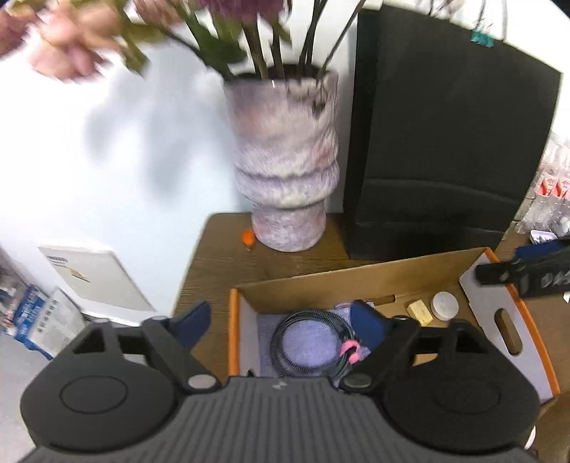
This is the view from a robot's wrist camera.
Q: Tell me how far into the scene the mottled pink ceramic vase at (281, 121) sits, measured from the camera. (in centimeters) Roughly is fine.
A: ~24 centimeters
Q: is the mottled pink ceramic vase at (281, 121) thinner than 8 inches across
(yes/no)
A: yes
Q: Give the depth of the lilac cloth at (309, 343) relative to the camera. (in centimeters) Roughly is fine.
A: ~28 centimeters
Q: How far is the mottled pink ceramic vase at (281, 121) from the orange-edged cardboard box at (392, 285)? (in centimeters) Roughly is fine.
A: ~23 centimeters
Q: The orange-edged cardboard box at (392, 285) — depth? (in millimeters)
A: ~302 millimeters
